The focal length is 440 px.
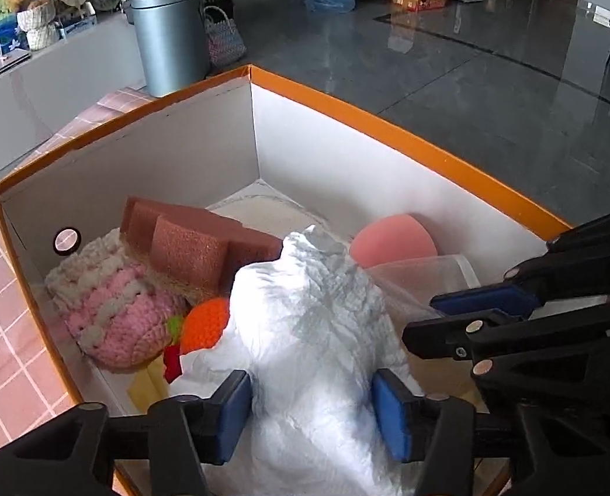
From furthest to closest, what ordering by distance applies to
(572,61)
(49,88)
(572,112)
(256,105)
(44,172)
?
(572,61) > (572,112) > (49,88) > (256,105) > (44,172)

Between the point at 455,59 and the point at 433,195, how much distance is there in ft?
5.678

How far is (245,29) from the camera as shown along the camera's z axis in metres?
1.866

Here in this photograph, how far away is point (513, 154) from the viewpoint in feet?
3.869

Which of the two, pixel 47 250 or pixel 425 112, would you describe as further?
pixel 425 112

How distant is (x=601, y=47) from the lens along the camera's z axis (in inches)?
84.41

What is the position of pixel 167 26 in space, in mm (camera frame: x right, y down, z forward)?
(-442, -718, 1237)

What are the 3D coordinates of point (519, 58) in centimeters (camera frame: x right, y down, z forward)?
(101.0, -92.1, 176.7)

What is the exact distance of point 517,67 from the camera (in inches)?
66.96

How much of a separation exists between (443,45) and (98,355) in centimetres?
200.3

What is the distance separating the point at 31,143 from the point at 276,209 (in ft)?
4.245

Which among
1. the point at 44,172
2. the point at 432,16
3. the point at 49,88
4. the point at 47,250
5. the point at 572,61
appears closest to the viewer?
the point at 44,172

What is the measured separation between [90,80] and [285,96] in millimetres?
1317

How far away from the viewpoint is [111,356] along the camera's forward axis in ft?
0.740

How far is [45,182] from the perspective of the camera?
0.236m

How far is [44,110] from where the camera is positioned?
120.6 cm

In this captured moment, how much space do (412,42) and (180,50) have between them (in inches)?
41.35

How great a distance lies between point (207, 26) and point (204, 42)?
11.6 cm

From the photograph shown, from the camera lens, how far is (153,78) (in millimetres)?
1386

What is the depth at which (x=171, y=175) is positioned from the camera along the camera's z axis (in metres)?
0.305

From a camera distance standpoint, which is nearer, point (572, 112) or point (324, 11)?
point (572, 112)

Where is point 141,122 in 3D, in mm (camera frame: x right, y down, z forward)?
(-107, -83, 265)

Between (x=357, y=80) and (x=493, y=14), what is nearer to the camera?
(x=357, y=80)
